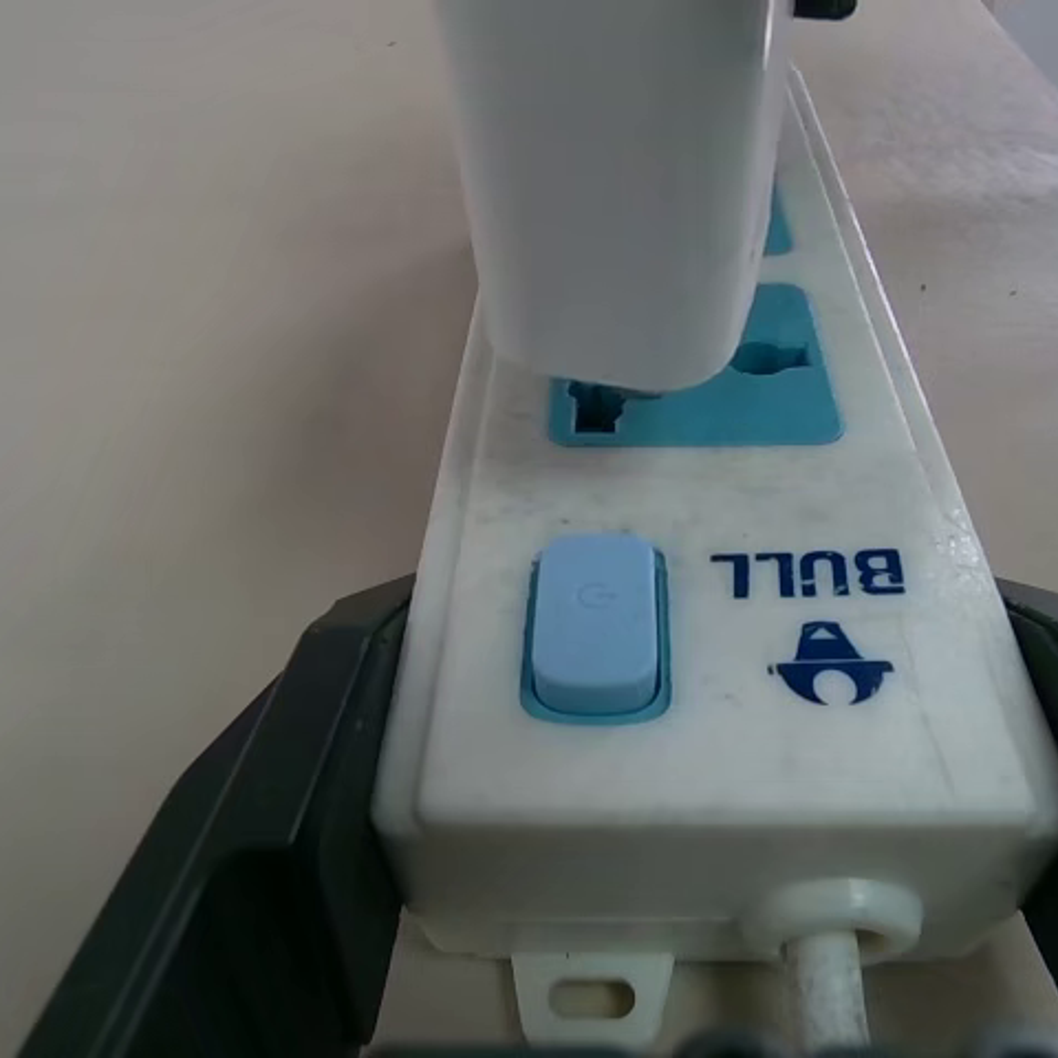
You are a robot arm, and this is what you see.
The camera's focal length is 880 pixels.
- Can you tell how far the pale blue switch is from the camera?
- about 7.7 cm
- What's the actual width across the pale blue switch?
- about 1.2 cm
